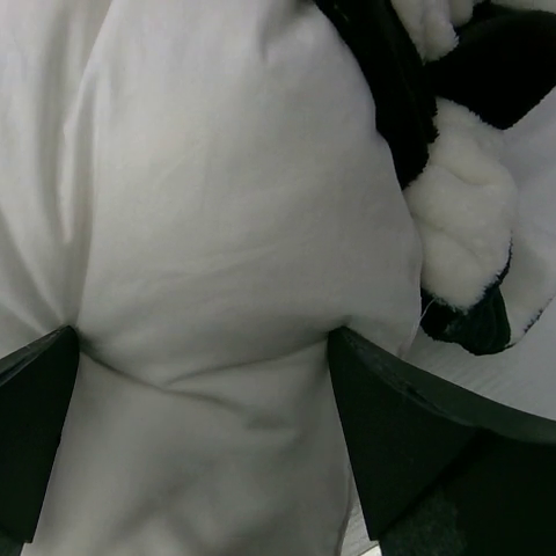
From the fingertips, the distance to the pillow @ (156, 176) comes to 5.5 cm.
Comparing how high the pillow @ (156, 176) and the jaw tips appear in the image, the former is higher.
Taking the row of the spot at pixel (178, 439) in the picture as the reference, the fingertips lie above it.
